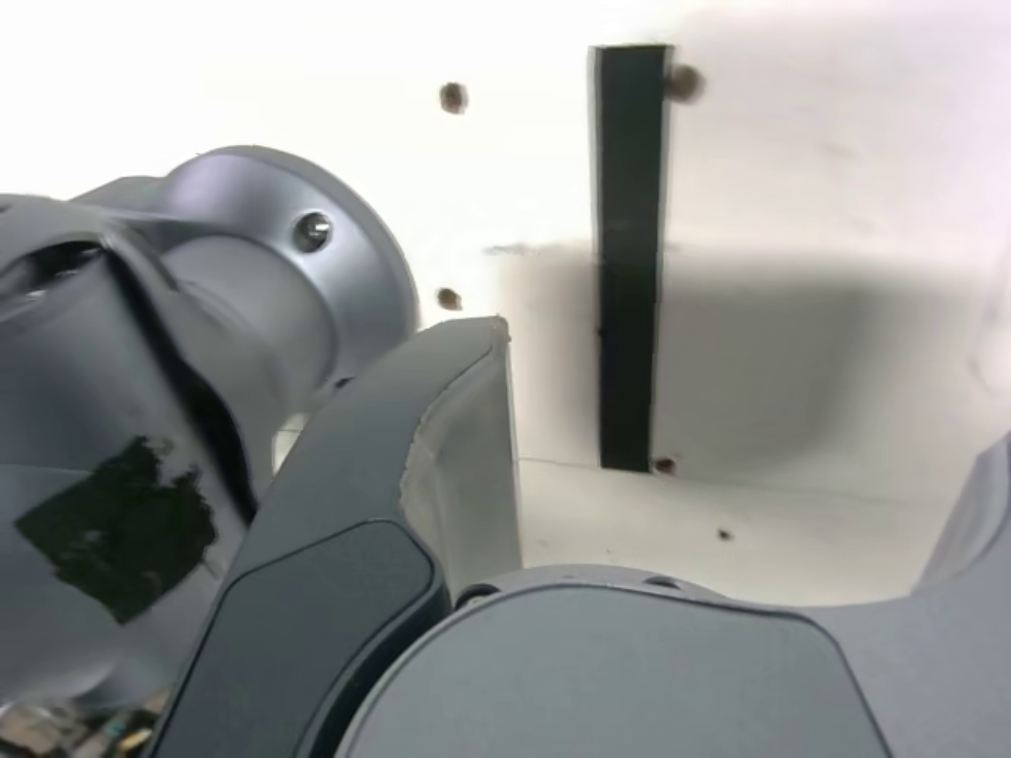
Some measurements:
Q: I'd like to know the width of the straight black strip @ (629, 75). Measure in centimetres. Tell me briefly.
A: The straight black strip @ (629, 75) has a width of 1.9 centimetres.
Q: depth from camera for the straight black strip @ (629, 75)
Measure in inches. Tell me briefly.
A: The z-distance from the camera to the straight black strip @ (629, 75) is 6.4 inches.
